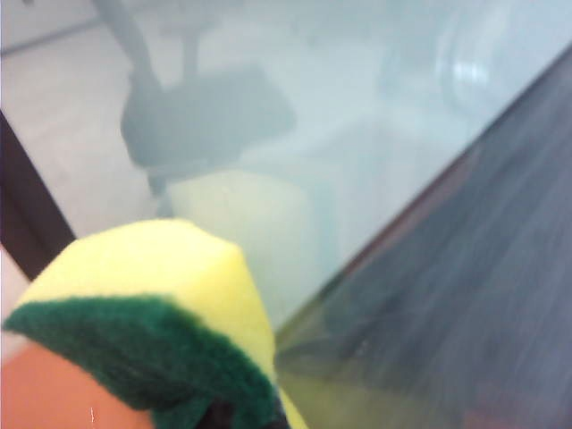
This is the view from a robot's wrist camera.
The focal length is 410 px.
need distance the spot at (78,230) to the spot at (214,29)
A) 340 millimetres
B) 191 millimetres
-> A)
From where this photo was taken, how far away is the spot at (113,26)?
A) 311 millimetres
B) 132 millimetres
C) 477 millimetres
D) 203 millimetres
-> C)
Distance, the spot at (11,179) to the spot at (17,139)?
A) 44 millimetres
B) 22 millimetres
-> A)
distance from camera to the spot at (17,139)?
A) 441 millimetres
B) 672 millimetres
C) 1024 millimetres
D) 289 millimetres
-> A)
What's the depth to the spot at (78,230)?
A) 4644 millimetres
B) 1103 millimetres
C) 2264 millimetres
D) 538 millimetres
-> D)
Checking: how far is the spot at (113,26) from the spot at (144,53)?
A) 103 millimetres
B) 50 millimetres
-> B)
